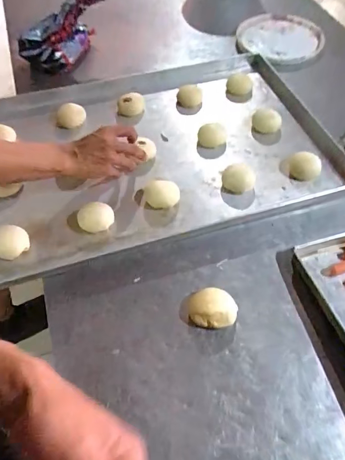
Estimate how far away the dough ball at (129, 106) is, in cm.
79.3
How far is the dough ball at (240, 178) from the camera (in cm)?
66.7
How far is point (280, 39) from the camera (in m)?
0.956
